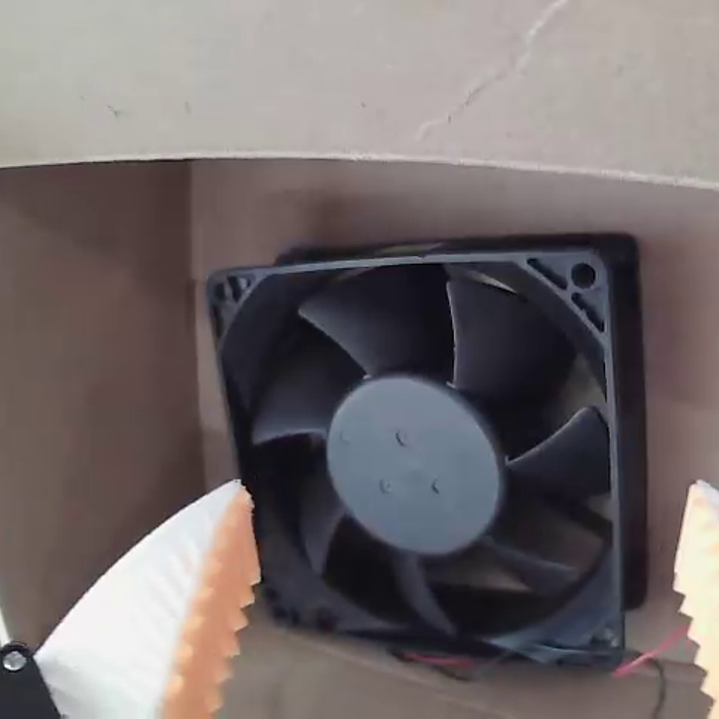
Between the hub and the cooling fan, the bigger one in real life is the cooling fan.
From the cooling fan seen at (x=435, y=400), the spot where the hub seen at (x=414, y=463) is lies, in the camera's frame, 5 millimetres to the left, 14 millimetres down and 6 millimetres forward.
